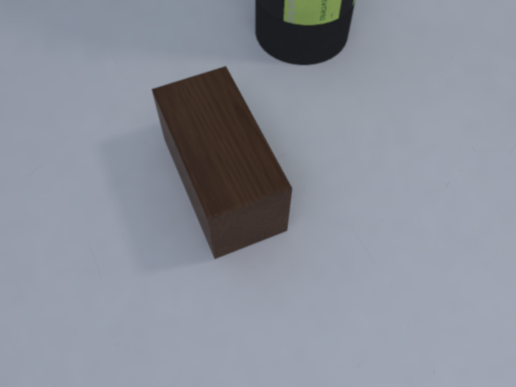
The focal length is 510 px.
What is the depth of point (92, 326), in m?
0.296
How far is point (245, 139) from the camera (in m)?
0.296
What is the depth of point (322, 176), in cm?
34.9
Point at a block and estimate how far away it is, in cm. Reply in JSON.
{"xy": [223, 161], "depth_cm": 28.8}
